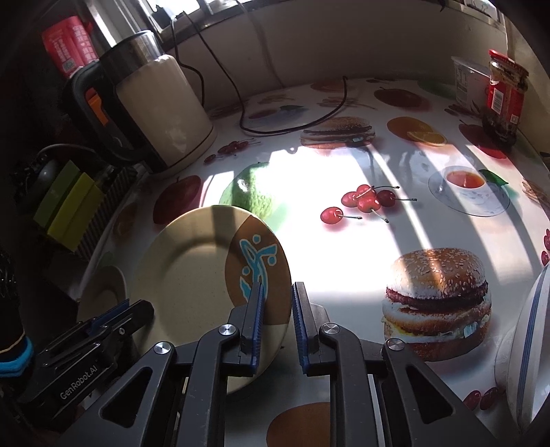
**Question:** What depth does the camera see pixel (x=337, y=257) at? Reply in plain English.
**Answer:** 15.2 centimetres.

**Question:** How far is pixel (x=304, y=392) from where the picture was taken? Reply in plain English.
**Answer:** Looks like 10.7 centimetres.

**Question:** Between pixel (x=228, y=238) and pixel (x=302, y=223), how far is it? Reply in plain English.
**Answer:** Just about 6.3 centimetres.

